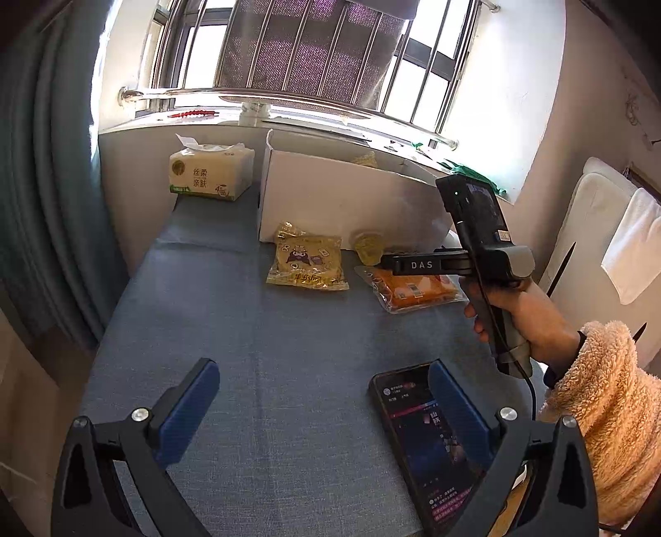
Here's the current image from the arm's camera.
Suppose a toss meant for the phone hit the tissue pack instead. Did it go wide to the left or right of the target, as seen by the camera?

left

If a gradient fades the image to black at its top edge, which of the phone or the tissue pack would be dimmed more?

the tissue pack

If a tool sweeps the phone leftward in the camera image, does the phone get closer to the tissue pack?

yes

